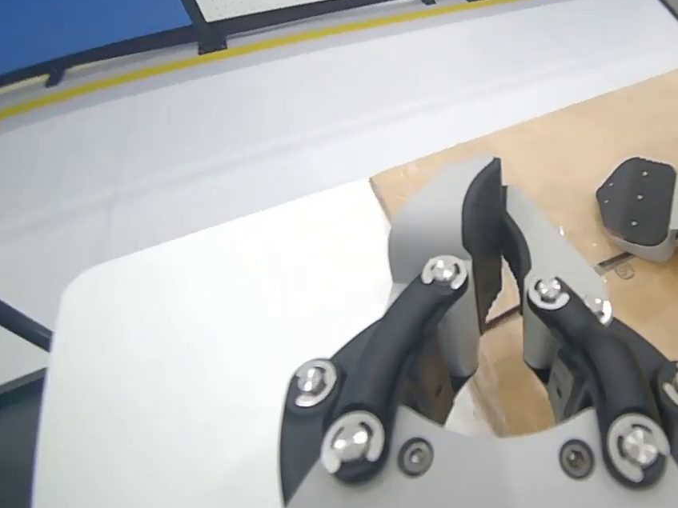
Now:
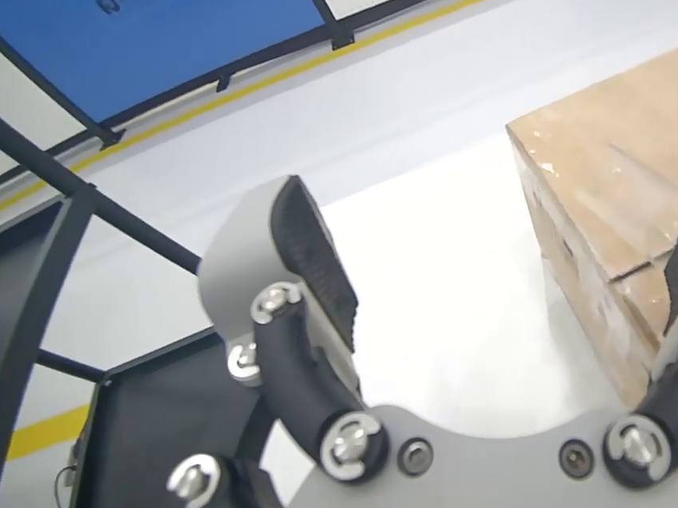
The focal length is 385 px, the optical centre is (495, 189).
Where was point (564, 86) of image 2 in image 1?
[454, 121]
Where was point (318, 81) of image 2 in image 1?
[179, 87]
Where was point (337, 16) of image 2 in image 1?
[208, 18]
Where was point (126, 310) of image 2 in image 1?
out of view
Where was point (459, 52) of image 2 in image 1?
[349, 75]
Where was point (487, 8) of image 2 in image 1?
[383, 35]
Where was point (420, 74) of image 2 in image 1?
[305, 93]
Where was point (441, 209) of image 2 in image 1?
[307, 249]
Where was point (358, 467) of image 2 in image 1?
on the gripper
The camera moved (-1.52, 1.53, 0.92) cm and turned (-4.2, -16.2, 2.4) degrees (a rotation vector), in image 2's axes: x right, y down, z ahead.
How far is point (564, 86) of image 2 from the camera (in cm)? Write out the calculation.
Same point in image 1: (454, 121)
Lens distortion: small
Without the rotation = (454, 121) rotated by (4.2, 16.2, -2.4) degrees = (560, 90)
Parallax in x = 560 - 564 = -4 px, too small to triangulate
Depth by eye: about 150.9 cm
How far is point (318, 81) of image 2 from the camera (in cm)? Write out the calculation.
Same point in image 1: (179, 87)
Lens distortion: too large to triangulate
Depth by eye: about 199.4 cm
